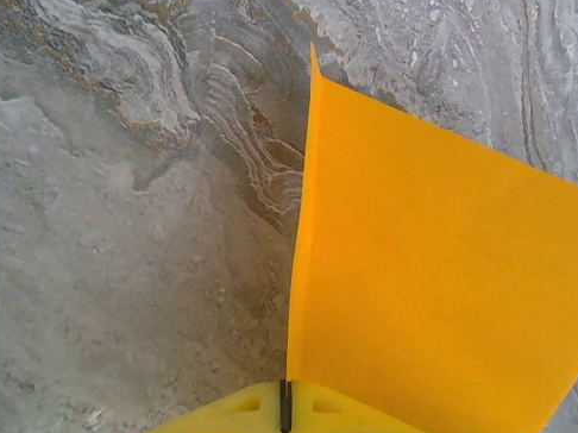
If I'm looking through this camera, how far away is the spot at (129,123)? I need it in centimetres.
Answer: 10.4 cm
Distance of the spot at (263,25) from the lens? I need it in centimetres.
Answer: 12.3 cm
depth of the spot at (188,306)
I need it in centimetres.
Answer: 11.3 cm
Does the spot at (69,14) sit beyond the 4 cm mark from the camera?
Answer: yep
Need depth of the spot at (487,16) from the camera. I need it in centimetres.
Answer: 17.8 cm
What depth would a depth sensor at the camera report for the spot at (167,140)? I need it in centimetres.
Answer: 10.9 cm
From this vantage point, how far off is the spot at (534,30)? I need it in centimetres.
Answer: 19.6 cm
